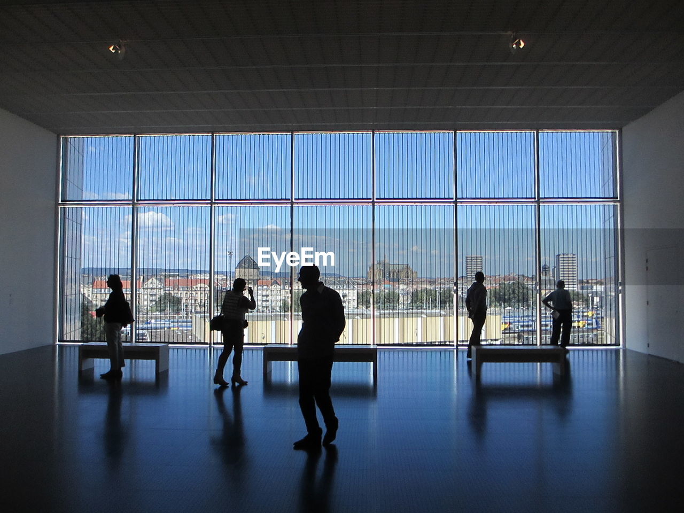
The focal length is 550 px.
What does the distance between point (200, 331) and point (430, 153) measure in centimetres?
649

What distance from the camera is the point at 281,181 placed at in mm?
12156

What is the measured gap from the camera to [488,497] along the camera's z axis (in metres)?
3.57

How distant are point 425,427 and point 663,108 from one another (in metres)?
8.17

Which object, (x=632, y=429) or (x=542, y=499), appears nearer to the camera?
(x=542, y=499)

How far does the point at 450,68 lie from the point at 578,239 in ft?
17.6

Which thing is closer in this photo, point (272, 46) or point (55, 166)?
point (272, 46)

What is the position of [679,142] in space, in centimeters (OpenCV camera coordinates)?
(585, -198, 945)

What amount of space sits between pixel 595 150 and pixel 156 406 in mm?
10361

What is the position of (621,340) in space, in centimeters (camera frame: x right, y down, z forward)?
(600, 179, 1169)

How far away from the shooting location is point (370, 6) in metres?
6.68

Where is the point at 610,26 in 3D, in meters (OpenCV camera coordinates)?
(3.51, -3.00, 7.12)

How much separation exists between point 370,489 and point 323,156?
30.4ft

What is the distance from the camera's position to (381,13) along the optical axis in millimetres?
6840

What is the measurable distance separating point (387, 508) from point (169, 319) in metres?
9.77

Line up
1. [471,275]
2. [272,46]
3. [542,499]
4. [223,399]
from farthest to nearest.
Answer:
[471,275], [272,46], [223,399], [542,499]

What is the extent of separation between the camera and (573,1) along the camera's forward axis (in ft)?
21.4

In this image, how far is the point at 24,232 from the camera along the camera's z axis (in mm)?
11180

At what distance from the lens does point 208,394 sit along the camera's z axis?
22.4 feet

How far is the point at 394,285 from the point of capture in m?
12.1

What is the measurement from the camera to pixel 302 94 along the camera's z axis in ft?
32.1

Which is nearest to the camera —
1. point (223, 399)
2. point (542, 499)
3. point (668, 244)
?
point (542, 499)

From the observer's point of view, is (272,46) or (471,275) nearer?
(272,46)
